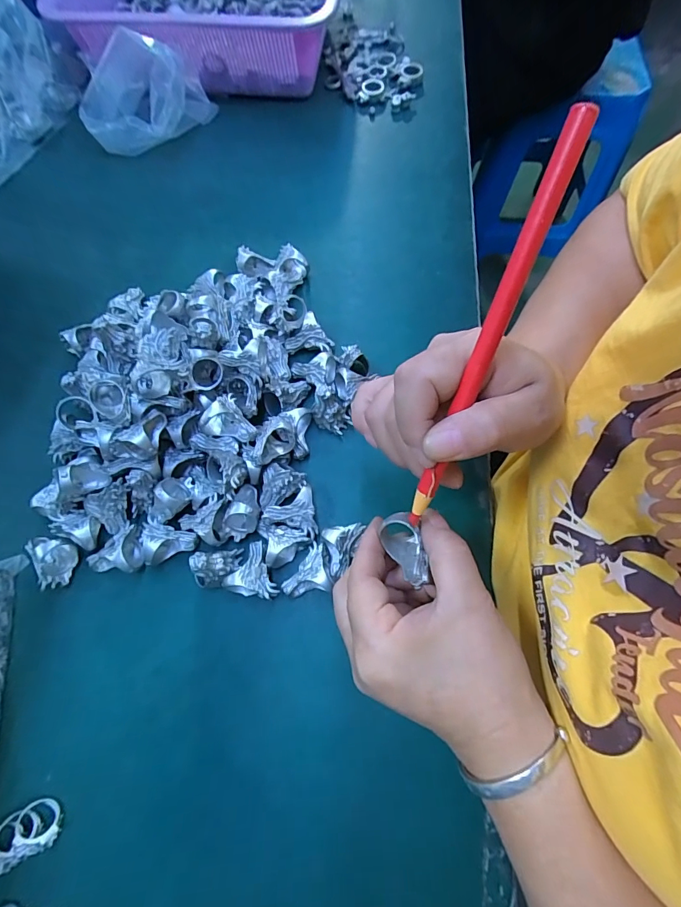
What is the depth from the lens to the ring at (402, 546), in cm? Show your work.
Opposite edges: (396, 513), (418, 590)
Physical size across the line of sight ≈ 4.3 cm
Size in pixels = sqrt((418 - 396)^2 + (590 - 513)^2) = 80 px
Focal length ≈ 410 px
Depth = focal length * physical size / size in pixels = 410 * 4.3 / 80 = 22.0 cm
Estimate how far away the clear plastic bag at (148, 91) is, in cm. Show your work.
Opposite edges: (118, 27), (196, 127)
Physical size across the line of sight ≈ 12.6 cm
Size in pixels = sqrt((196 - 118)^2 + (127 - 27)^2) = 127 px
Depth = focal length * physical size / size in pixels = 410 * 12.6 / 127 = 40.7 cm
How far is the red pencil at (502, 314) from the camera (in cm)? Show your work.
Opposite edges: (587, 103), (418, 522)
Physical size across the line of sight ≈ 18.8 cm
Size in pixels = sqrt((587 - 418)^2 + (522 - 103)^2) = 452 px
Depth = focal length * physical size / size in pixels = 410 * 18.8 / 452 = 17.1 cm
